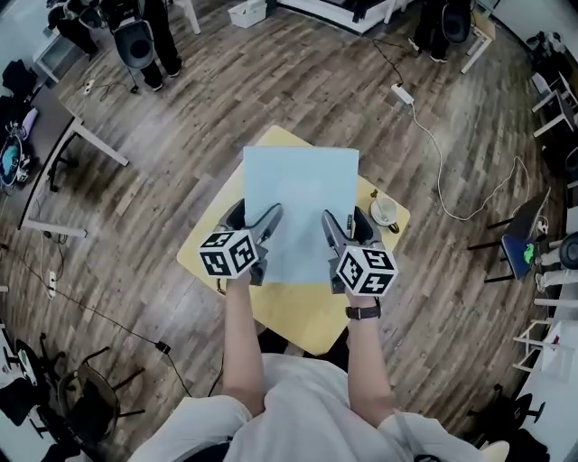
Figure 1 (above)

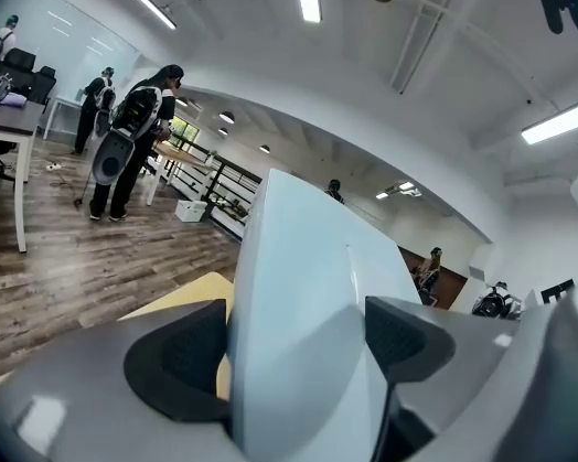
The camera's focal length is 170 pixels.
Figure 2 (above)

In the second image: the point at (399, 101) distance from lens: 6.2 feet
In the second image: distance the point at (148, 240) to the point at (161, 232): 0.8 feet
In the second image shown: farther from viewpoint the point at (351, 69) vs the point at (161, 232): the point at (351, 69)
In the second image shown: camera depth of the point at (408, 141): 6.4 feet
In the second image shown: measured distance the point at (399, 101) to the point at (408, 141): 2.4 feet
